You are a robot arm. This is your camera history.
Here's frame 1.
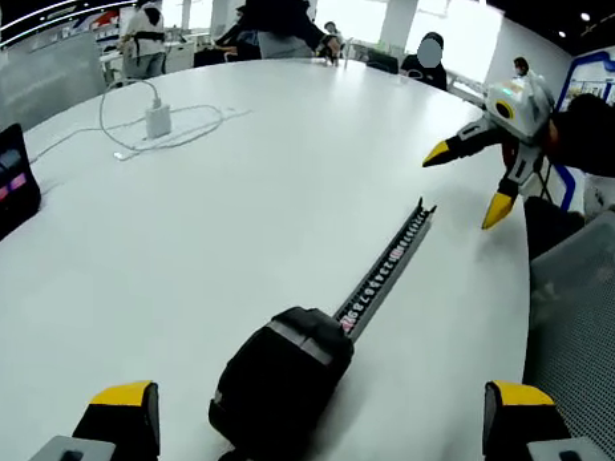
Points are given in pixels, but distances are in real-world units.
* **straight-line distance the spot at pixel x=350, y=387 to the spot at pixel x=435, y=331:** 4 inches
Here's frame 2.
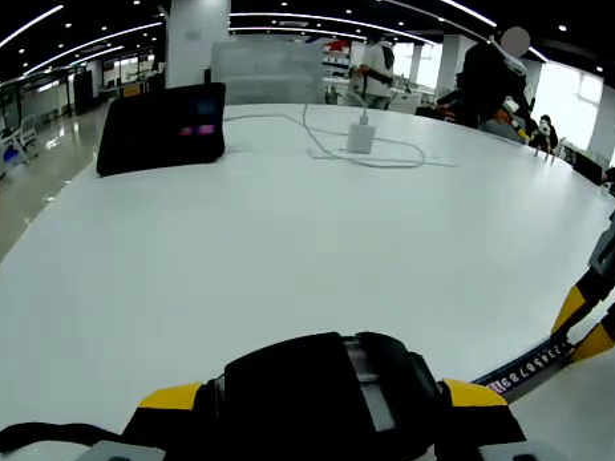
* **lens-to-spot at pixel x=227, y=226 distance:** 11 inches
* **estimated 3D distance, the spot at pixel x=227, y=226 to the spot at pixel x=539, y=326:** 13 inches
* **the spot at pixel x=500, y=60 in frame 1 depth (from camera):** 141 inches
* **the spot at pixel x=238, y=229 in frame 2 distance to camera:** 11 inches
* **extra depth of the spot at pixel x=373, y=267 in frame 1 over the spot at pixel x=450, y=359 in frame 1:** 2 inches
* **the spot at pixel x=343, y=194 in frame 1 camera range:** 14 inches
